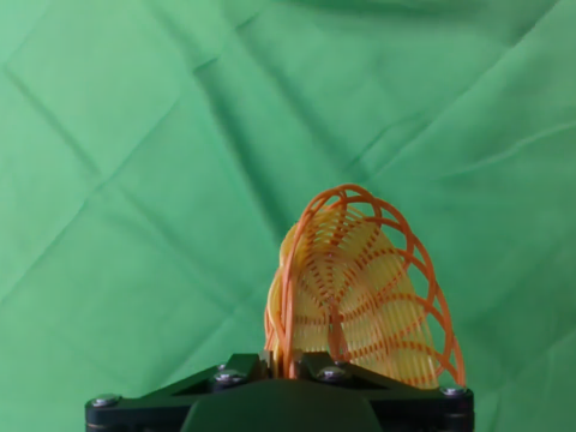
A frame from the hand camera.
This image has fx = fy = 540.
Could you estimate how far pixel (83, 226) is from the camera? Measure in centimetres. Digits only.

52.4

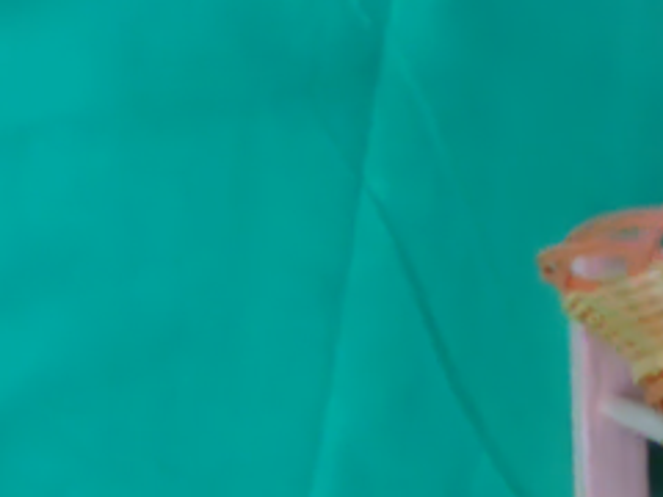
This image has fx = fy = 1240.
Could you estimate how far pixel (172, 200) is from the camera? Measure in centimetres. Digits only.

42.1

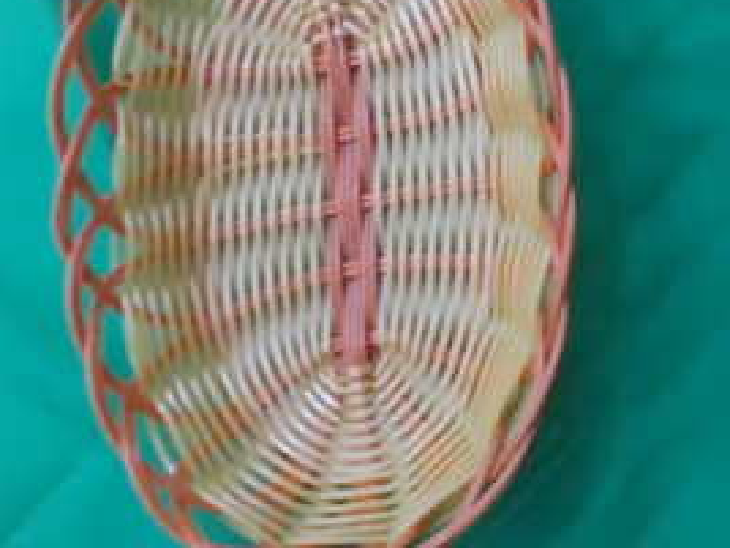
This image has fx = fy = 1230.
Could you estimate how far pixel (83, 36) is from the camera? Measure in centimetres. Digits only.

35.1

